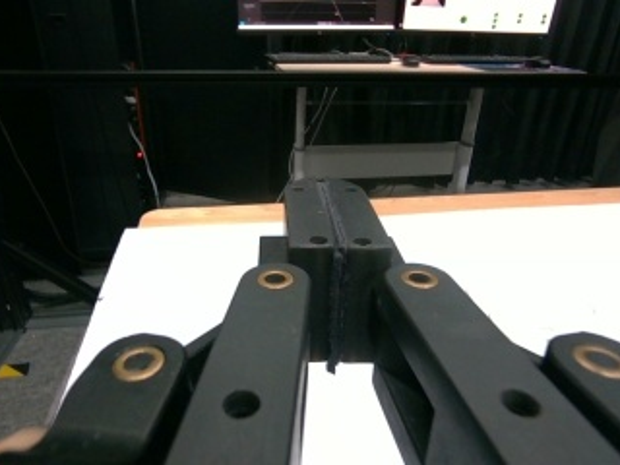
| pixel <250, 318> distance from lens | 7 centimetres |
| d(pixel <595, 330>, pixel <504, 144>) | 239 centimetres |
| distance camera to pixel <595, 330> | 28 centimetres |
| depth of pixel <504, 144> | 242 centimetres |
| pixel <256, 45> farther than pixel <45, 345> by | 62 centimetres |
